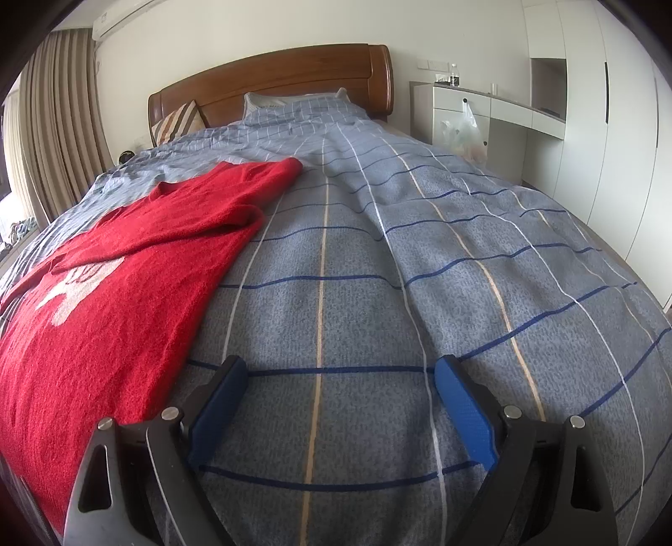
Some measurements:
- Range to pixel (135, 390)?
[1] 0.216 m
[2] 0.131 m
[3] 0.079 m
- [3]
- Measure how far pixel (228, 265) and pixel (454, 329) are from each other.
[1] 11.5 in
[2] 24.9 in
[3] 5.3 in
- [3]
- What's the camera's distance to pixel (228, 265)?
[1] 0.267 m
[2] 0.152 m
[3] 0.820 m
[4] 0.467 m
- [2]
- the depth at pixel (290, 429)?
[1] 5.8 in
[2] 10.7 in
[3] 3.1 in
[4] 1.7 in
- [3]
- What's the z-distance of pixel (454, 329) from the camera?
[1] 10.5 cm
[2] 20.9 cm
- [1]
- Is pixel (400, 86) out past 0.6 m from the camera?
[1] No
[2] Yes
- [2]
